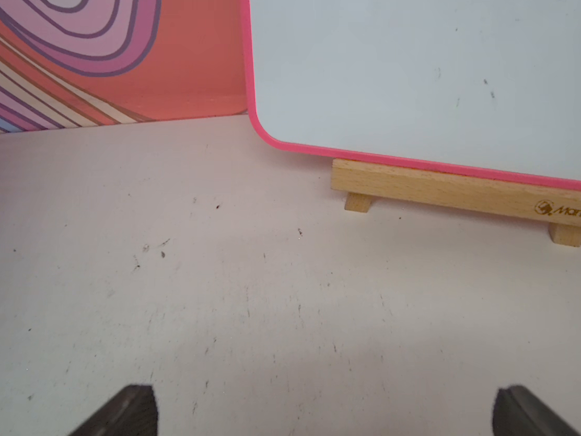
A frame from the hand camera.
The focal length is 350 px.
Which way should you move, and how far in each direction, so you point directly at the pink-edged whiteboard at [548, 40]?
[a] 0.12 metres to the right, 0.08 metres up
[b] 0.12 metres to the left, 0.08 metres down
[c] 0.12 metres to the left, 0.08 metres up
[d] 0.12 metres to the right, 0.08 metres down
[a]
How much left-right adjustment before the fingers are lined up with the small wooden easel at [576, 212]?
[a] 0.15 metres to the left
[b] 0.15 metres to the right
[b]
I need the approach-axis distance from the fingertips to the small wooden easel.
[a] 0.21 metres
[b] 0.46 metres
[c] 0.14 metres
[d] 0.31 metres
[c]
